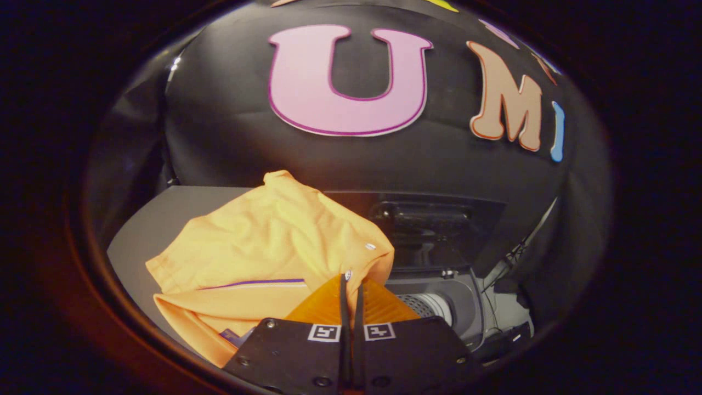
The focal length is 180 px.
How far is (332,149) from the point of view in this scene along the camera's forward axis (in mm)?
470

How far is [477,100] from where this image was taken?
1.114 feet

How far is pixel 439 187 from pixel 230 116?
0.717 m

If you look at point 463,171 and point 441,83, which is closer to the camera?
point 441,83

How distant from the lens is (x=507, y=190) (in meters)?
0.516

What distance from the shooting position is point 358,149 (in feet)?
1.530

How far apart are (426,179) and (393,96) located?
0.294 metres

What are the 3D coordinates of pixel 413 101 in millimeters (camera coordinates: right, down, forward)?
(150, -306, 374)

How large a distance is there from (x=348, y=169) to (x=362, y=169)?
0.039 m

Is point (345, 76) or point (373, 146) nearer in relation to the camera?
point (345, 76)

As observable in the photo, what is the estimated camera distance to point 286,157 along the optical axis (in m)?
0.488

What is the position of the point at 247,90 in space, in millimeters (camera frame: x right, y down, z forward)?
(-310, -377, 339)

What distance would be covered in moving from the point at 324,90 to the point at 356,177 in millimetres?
298

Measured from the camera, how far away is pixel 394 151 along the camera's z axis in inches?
18.34

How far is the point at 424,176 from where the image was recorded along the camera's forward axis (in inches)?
20.04

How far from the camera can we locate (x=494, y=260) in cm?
68.7
